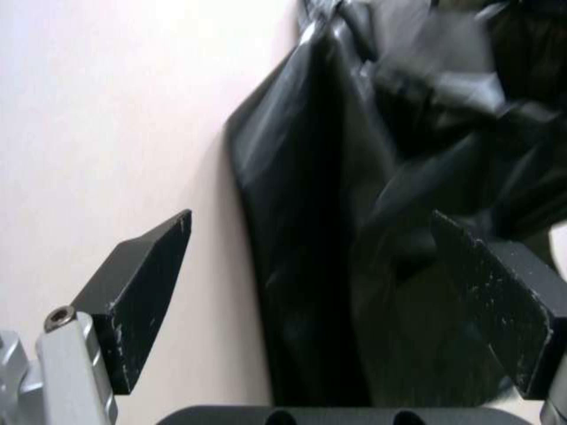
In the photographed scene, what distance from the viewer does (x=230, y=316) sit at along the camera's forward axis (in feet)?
0.97

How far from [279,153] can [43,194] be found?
195 millimetres

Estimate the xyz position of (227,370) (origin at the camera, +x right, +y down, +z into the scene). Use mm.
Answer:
(-59, 123, 297)

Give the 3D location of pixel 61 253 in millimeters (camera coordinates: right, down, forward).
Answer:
(-181, 25, 230)

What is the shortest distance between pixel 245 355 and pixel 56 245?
186 millimetres

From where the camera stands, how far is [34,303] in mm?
223

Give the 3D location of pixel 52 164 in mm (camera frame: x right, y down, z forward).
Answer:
(-184, -29, 226)

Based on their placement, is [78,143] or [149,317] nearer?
[149,317]

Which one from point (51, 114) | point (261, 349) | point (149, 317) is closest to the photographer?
point (149, 317)

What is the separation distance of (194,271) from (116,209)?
3.14 inches

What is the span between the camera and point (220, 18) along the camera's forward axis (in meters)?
0.28

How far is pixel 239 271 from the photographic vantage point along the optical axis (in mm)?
299

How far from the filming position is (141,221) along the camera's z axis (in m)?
0.26

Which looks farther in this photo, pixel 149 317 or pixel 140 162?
pixel 140 162

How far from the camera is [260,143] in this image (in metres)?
0.27

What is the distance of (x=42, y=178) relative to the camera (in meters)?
0.22

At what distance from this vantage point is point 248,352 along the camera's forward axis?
12.03 inches

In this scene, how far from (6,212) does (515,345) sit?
1.006 ft

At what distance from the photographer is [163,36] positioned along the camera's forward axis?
26.0 centimetres

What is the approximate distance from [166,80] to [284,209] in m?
0.14

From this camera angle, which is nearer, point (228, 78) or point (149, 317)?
point (149, 317)

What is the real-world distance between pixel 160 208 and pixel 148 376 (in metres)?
0.12

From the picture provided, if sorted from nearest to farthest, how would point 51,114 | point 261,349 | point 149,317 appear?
point 149,317 < point 51,114 < point 261,349
